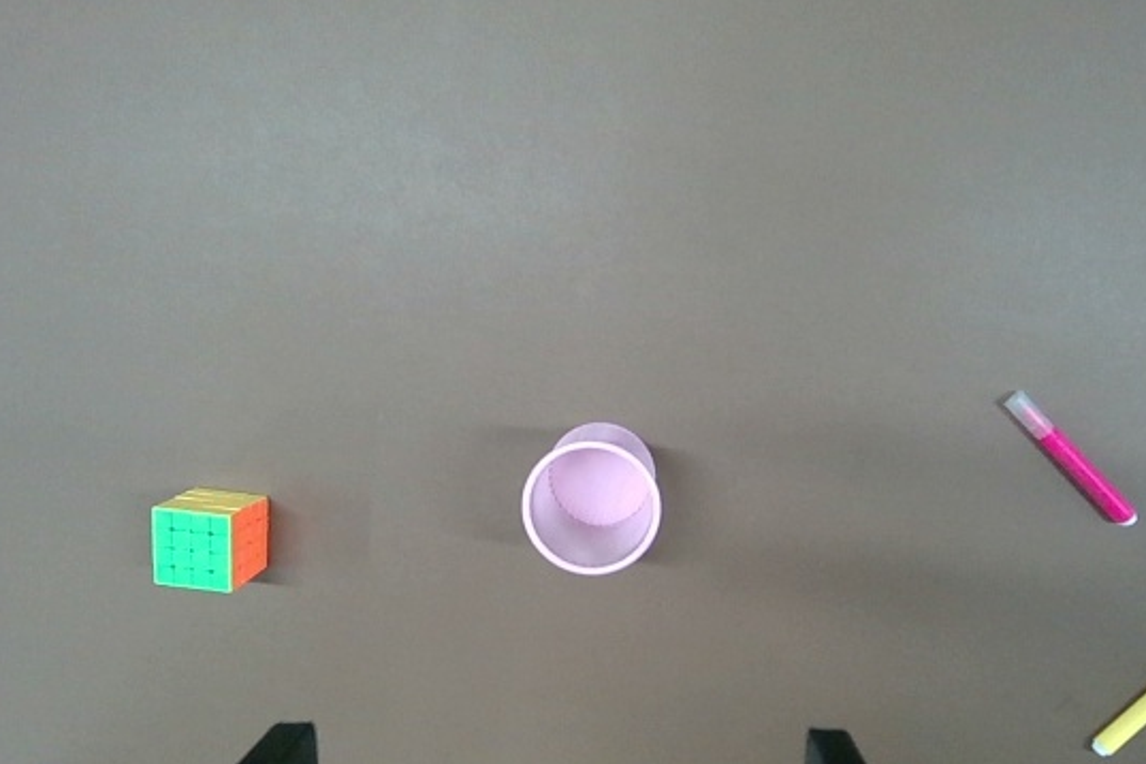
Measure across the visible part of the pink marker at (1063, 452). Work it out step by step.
True size ~ 13.4 cm
Edges: (1009, 396), (1131, 524)
Size in pixels = sqrt((1131 - 1009)**2 + (524 - 396)**2) = 177 px
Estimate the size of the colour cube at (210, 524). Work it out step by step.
True size ~ 7.8 cm
Edges: (210, 489), (210, 590)
Size in pixels = 590 - 489 = 101 px
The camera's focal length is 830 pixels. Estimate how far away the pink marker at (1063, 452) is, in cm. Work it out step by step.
Depth = focal length * true size / size in pixels = 830 * 13.4 / 177 = 62.8 cm
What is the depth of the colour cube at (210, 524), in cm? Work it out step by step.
Depth = focal length * true size / size in pixels = 830 * 7.8 / 101 = 64.1 cm
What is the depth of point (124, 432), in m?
0.641
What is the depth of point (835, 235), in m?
0.584
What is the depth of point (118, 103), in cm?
59.1
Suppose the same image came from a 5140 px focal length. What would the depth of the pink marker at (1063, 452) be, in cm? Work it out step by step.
Depth = focal length * true size / size in pixels = 5140 * 13.4 / 177 = 389.1 cm
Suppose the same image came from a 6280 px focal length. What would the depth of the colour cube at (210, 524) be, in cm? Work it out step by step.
Depth = focal length * true size / size in pixels = 6280 * 7.8 / 101 = 485.0 cm
